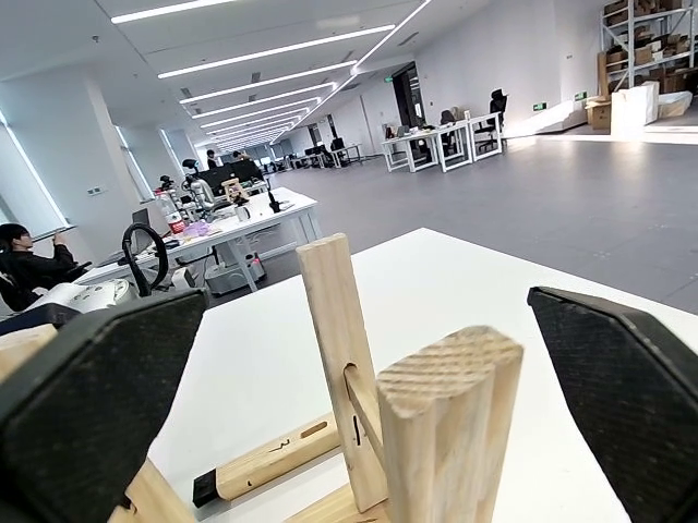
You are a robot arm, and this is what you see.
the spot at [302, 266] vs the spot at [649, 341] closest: spot at [649, 341]
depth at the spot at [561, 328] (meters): 0.083
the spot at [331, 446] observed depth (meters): 0.347
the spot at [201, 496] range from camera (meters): 0.317
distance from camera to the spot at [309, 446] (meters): 0.339
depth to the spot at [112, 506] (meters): 0.064
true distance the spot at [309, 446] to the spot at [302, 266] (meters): 0.226
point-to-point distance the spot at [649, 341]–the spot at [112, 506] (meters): 0.107
